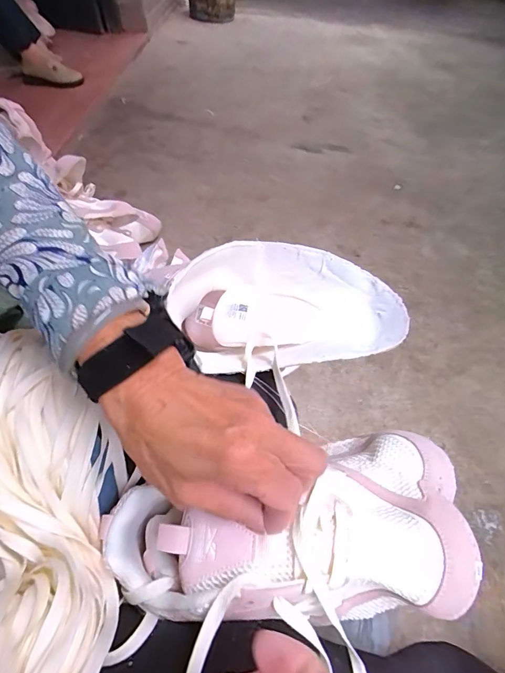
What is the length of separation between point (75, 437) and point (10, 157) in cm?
18.0

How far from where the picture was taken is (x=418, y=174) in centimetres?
140.0

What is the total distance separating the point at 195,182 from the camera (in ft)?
3.851

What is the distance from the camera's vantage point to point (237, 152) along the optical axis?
1329 millimetres

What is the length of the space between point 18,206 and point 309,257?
0.262 m

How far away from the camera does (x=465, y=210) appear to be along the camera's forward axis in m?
1.216

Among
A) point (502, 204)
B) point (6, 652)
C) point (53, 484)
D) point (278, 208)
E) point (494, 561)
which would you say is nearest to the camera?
point (6, 652)

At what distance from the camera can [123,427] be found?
205 mm

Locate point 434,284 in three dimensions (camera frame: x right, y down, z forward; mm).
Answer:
(454, -129, 947)

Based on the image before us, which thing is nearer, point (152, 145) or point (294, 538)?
point (294, 538)

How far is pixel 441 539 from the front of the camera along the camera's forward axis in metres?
0.232

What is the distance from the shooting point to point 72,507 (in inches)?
10.11

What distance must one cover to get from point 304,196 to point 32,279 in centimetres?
101.6

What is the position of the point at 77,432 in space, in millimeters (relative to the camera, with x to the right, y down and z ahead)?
(-121, 67, 264)

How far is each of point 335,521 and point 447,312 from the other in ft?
2.567

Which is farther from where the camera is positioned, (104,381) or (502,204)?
(502,204)

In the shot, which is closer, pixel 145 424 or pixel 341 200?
pixel 145 424

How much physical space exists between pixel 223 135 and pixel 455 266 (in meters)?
0.987

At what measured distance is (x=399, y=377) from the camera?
30.54 inches

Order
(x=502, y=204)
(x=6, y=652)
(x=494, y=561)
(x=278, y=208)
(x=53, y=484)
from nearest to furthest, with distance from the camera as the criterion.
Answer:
(x=6, y=652) → (x=53, y=484) → (x=494, y=561) → (x=278, y=208) → (x=502, y=204)

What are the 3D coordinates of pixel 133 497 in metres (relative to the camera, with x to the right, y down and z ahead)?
(-0.082, 0.112, 0.263)

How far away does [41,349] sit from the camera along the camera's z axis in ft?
0.960

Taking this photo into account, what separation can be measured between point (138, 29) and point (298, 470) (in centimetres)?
265.1
